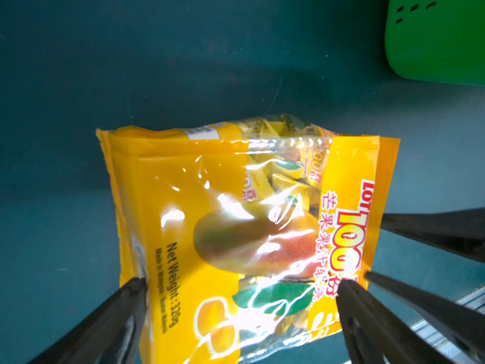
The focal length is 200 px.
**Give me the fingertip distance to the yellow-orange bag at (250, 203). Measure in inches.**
1.5

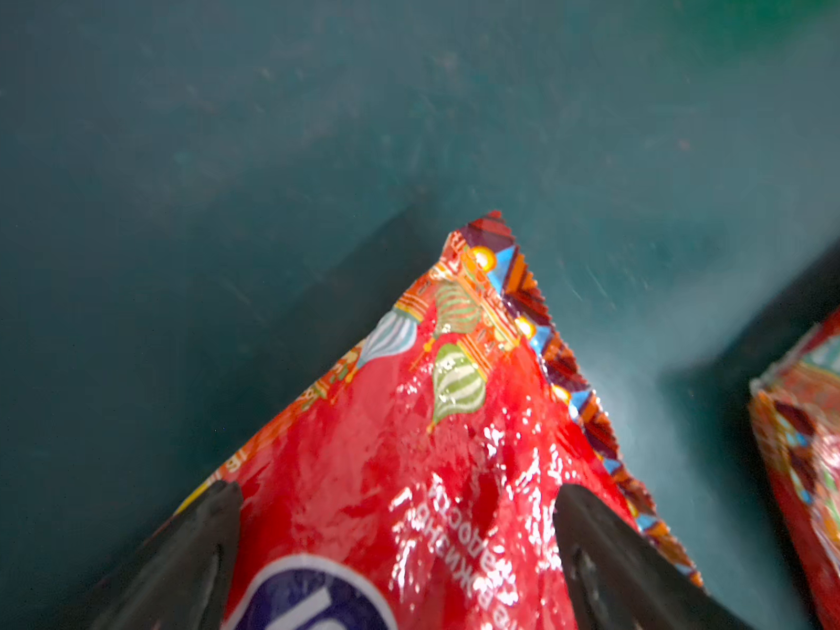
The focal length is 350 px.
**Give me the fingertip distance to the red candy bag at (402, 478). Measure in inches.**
0.5

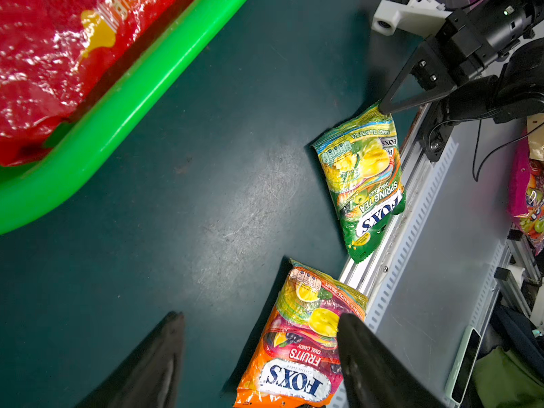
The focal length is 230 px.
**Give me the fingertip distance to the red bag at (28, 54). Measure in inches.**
5.7

